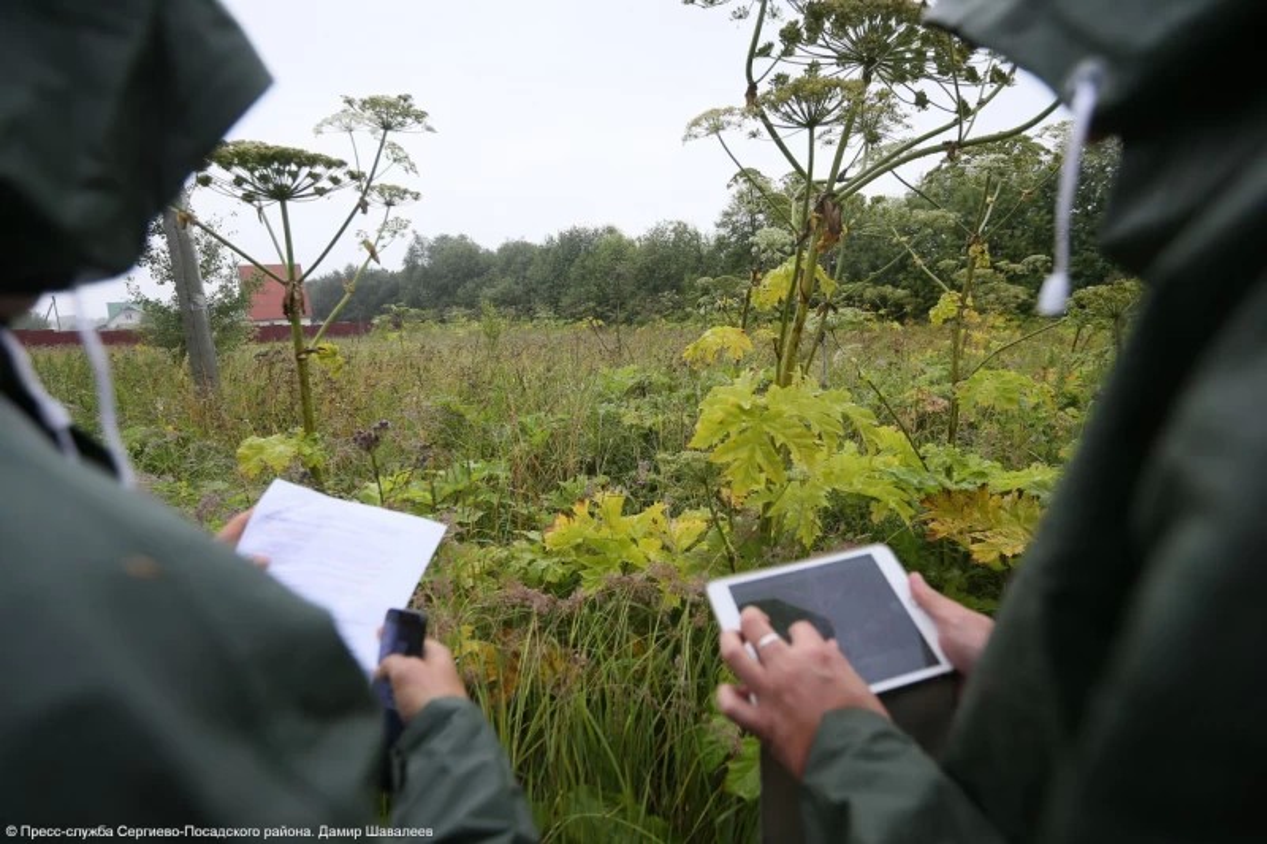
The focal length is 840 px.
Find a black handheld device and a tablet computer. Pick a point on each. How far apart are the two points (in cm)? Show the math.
Black handheld device: pixel (398, 643), depth: about 76.9 cm
Tablet computer: pixel (844, 612), depth: about 75.0 cm
Difference across the image: about 40.6 cm
Depth difference = 76.9 - 75.0 = 1.9 cm
Distance = sqrt(difference across the image^2 + depth difference^2) = sqrt(40.6^2 + 1.9^2) = 40.6 cm
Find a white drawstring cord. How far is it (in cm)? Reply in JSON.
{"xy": [1069, 186], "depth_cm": 48.9}
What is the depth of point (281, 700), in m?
0.400
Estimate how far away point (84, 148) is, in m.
0.416
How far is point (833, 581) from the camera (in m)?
0.773
